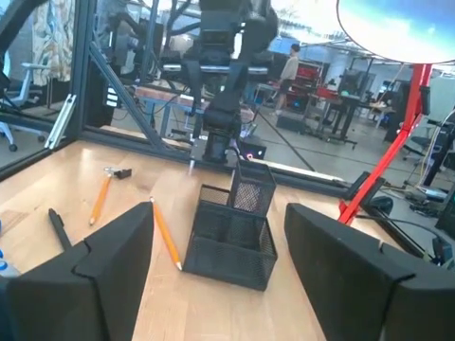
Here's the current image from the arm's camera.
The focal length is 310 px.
- Whether the organizer at pixel (238, 236) is to the gripper's right. Return JSON.
- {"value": true}
- How far is the organizer at pixel (238, 236) from where the picture was taken? I need it in inches. Return JSON.
- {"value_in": 19.1}
